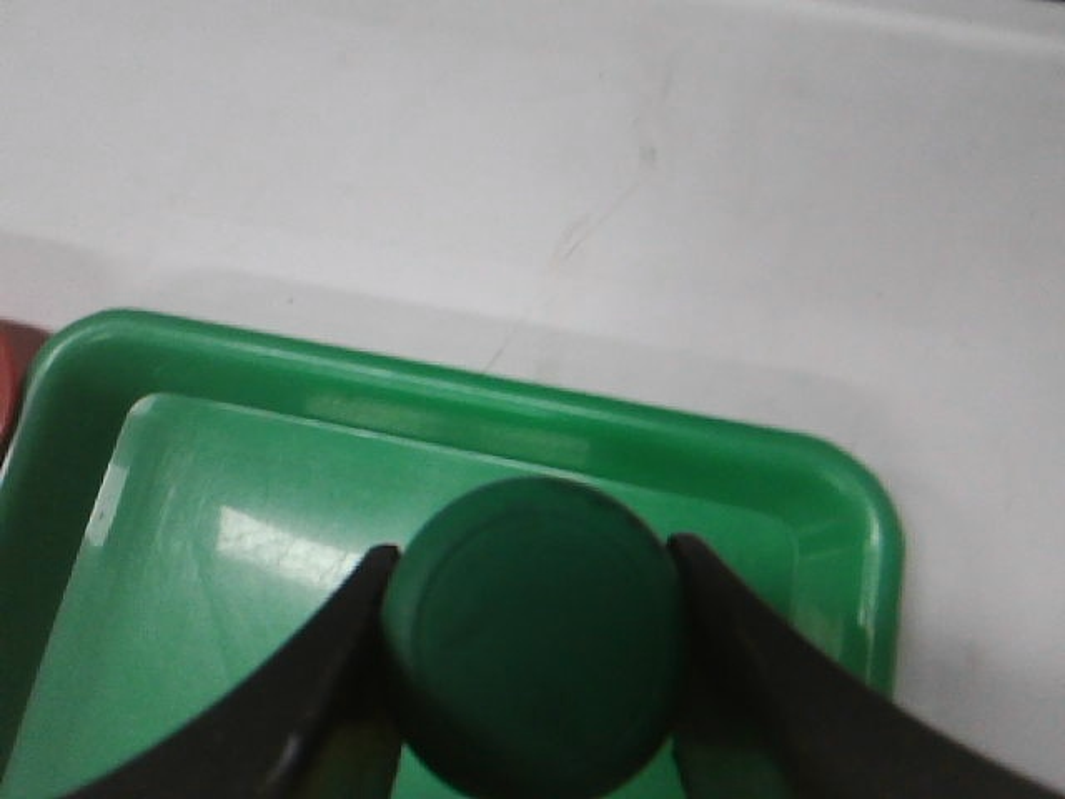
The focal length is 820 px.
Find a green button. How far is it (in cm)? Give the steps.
Position in the image: (534, 623)
Edges: (386, 638), (681, 638)
Apparent span = 681 - 386 = 295 px
Actual span ~ 3.4 cm
Distance from the camera = focal length * actual span / apparent span = 820 * 3.4 / 295 = 9.5 cm
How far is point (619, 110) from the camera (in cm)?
28.3
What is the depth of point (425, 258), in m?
0.272
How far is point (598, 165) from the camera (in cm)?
27.8
